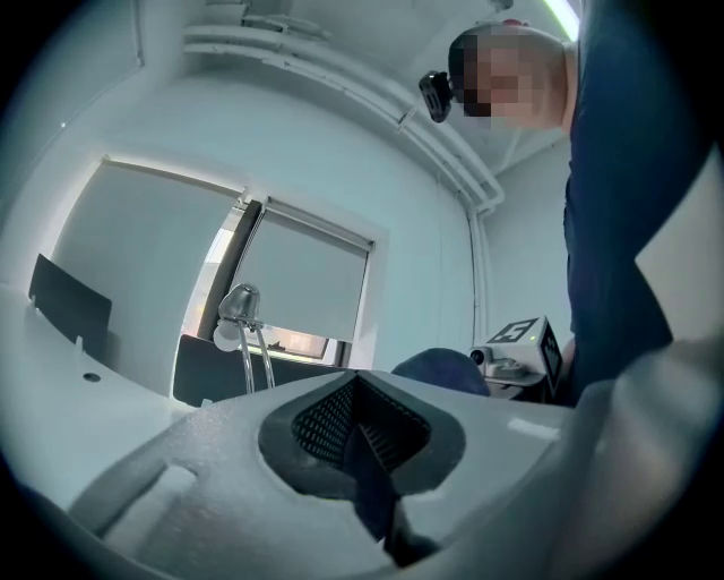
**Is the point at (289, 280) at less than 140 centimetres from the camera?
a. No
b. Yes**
b

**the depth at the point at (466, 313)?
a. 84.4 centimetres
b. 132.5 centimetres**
b

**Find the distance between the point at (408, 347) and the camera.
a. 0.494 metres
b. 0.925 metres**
b

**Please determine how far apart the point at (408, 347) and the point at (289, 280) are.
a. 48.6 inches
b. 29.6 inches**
b

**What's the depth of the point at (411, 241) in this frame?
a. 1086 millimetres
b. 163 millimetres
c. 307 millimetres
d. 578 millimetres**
a

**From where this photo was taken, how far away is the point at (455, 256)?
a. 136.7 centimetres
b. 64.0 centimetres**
a

